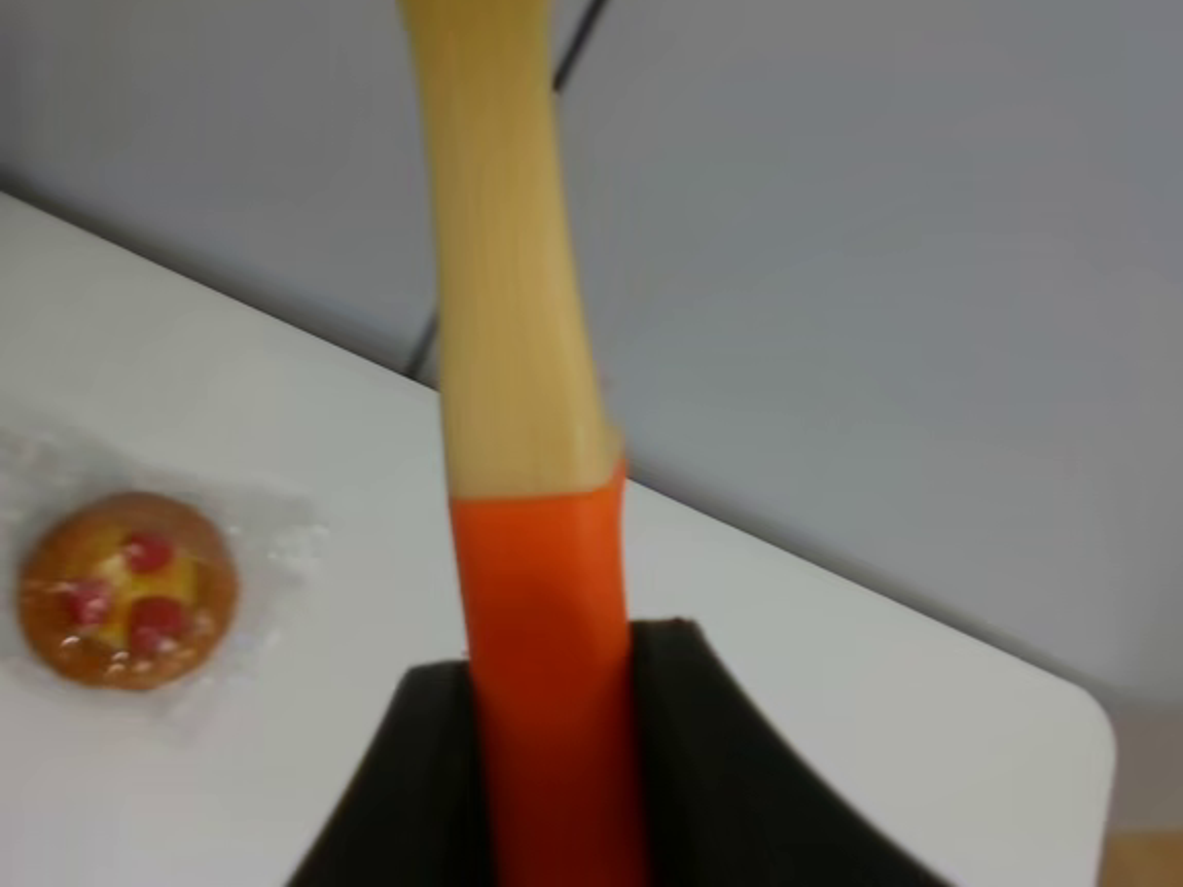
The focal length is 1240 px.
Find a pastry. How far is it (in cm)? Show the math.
Location: (130, 587)
Opposite edges: (85, 509), (171, 680)
Size in the image = √((171 − 85)² + (680 − 509)²) = 191 px
True size ≈ 6.8 cm
Distance = focal length × true size ÷ size in the image = 1240 × 6.8 ÷ 191 = 44.1 cm
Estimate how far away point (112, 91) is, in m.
0.440
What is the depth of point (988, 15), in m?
0.304
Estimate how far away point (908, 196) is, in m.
0.364
